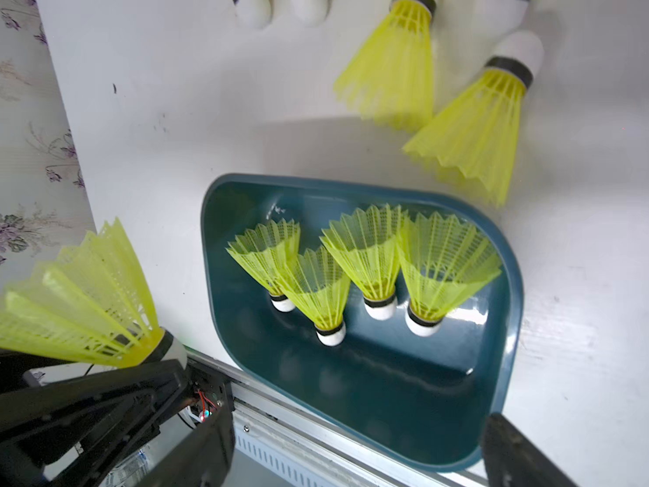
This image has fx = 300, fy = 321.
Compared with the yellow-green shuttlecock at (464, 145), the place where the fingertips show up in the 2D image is lower.
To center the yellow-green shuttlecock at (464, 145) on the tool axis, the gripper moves 5.6 cm right and 7.1 cm up.
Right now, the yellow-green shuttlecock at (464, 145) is 12.7 cm from the gripper tips.
